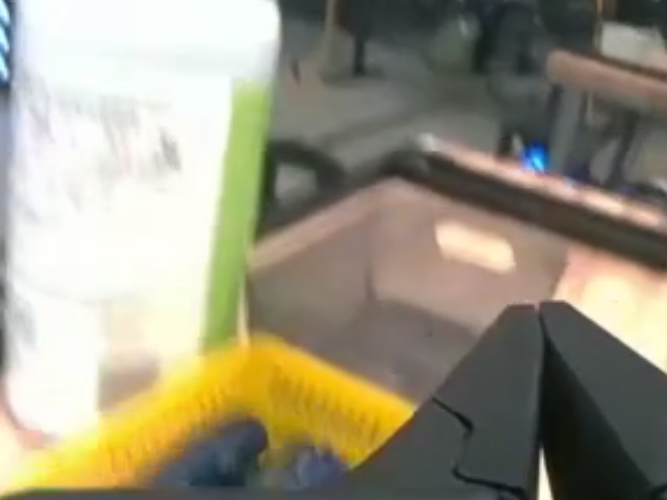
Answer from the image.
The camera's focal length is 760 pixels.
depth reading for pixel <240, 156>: 34.3 centimetres.
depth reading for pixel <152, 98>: 31.4 centimetres.
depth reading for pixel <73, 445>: 30.9 centimetres.
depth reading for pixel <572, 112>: 194.6 centimetres.
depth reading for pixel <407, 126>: 385.9 centimetres.
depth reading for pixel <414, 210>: 55.6 centimetres.
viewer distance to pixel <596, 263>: 68.6 centimetres.
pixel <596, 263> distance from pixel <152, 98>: 49.6 centimetres.
